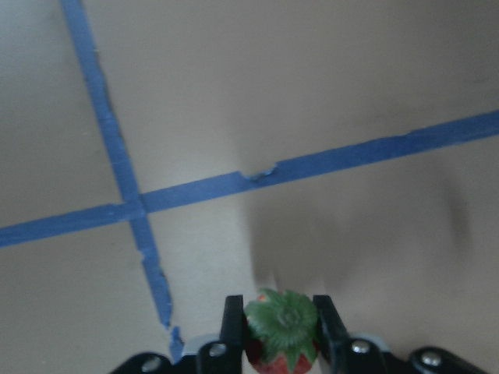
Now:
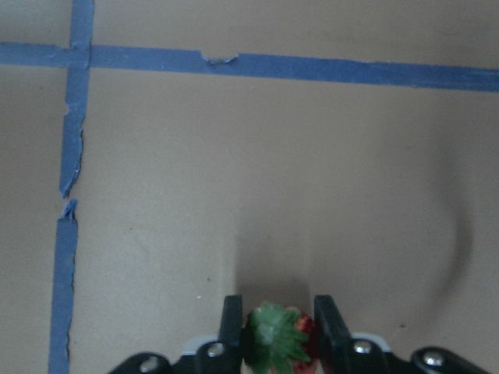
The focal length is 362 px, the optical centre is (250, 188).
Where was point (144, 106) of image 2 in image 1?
[206, 234]
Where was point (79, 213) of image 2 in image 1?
[184, 335]
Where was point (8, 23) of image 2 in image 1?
[63, 197]
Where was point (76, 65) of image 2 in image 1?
[135, 216]
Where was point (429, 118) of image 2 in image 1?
[479, 170]
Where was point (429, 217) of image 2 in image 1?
out of view
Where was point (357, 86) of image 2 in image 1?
[399, 159]
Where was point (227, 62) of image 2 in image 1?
[268, 174]
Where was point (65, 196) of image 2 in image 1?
[167, 327]
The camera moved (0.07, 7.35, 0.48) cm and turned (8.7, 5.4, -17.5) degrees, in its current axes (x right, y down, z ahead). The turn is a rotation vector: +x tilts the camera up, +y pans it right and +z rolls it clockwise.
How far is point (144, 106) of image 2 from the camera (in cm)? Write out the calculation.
Same point in image 1: (206, 234)
Lens distortion: small
Corrected for the turn = (206, 234) rotated by (-8.7, -5.4, 17.5) degrees = (149, 270)
Shift in y = 270 - 106 = 164 px
Pixels from centre = 270 - 188 = 82 px
Depth = (focal length · move down - pixels from centre · move ahead) / shift = (362 · 7.35 - 82 · 0.48) / 164 = (2660.7 - 39.36) / 164 = 2621.34 / 164 = 16.0 cm
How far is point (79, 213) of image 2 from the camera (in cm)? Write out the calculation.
Same point in image 1: (184, 335)
Lens distortion: small
Corrected for the turn = (184, 335) rotated by (-8.7, -5.4, 17.5) degrees = (87, 372)
Shift in y = 372 - 213 = 159 px
Pixels from centre = 372 - 188 = 184 px
Depth = (focal length · move down - pixels from centre · move ahead) / shift = (362 · 7.35 - 184 · 0.48) / 159 = (2660.7 - 88.32) / 159 = 2572.38 / 159 = 16.2 cm
